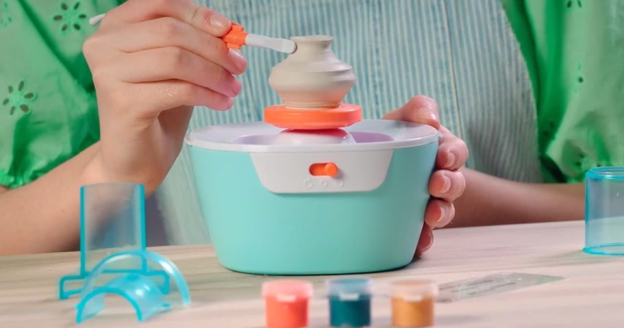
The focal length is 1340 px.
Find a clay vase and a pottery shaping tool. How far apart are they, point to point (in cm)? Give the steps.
Clay vase: at (312, 75), depth ≈ 85.9 cm
Pottery shaping tool: at (239, 38), depth ≈ 91.0 cm
Difference in the image plane ≈ 5.7 cm
Depth difference = 91.0 - 85.9 = 5.1 cm
Total distance = √(difference in the image plane² + depth difference²) = √(5.7² + 5.1²) = 7.6 cm
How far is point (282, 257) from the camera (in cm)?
86.5
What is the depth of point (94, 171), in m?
1.132
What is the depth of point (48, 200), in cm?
119.3
